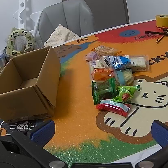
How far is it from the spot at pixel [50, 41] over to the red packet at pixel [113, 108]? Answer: I'd say 1.018 m.
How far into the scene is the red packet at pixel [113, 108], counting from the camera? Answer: About 0.306 m.
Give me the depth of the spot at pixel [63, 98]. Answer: About 0.398 m from the camera.
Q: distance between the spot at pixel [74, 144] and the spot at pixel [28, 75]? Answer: Roughly 0.327 m in a straight line.
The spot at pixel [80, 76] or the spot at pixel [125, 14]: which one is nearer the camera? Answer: The nearer one is the spot at pixel [80, 76].
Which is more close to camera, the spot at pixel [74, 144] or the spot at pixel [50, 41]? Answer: the spot at pixel [74, 144]
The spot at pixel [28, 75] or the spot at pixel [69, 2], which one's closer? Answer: The spot at pixel [28, 75] is closest.
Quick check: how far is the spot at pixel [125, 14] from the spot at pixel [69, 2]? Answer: I'd say 1.204 m.
